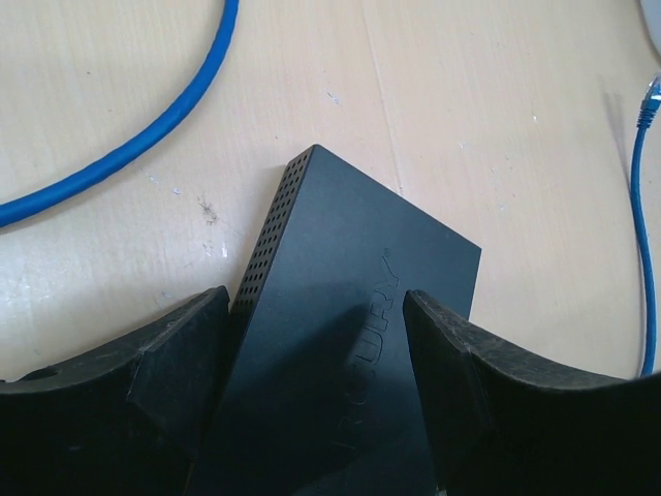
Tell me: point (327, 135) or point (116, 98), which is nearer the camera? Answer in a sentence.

Point (116, 98) is in front.

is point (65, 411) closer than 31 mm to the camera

no

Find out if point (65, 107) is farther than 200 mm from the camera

no

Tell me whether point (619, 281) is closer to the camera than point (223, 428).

no

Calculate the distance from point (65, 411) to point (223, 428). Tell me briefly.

Straight line: 66 mm.

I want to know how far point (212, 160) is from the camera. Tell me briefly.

About 157 mm.

